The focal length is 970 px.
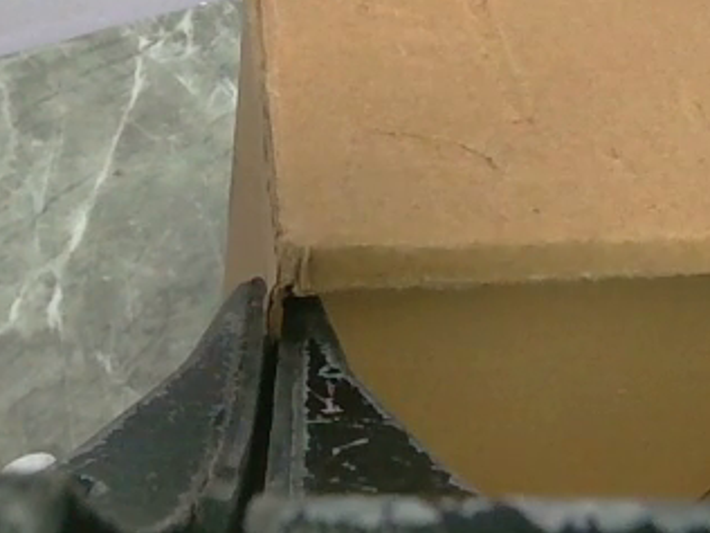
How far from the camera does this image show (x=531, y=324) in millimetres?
223

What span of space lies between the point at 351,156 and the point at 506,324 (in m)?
0.113

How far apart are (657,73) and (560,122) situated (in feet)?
0.065

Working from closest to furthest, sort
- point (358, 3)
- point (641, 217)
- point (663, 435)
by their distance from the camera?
point (641, 217) → point (358, 3) → point (663, 435)

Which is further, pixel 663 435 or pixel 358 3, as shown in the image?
pixel 663 435

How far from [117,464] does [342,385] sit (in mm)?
28

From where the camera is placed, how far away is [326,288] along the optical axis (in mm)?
112

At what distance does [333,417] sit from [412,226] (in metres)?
0.027

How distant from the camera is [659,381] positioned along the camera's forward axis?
24.5 centimetres

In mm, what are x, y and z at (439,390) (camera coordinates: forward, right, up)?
(237, 20, -29)

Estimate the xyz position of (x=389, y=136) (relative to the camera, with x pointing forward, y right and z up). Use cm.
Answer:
(12.1, 0.4, 1.6)

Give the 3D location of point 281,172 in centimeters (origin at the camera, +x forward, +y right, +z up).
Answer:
(11.5, -0.9, 1.1)

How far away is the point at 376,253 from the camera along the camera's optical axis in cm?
11.0

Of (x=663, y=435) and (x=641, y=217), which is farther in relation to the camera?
(x=663, y=435)

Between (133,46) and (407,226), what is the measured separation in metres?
0.414

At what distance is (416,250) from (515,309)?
11.2 centimetres

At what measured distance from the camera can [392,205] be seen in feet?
0.373

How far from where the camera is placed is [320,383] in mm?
103

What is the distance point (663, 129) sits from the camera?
0.128 meters

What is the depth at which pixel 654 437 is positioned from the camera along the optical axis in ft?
0.870

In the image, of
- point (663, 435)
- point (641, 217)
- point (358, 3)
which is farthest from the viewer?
point (663, 435)

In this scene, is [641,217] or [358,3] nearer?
[641,217]

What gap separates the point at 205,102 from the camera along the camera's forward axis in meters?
0.477
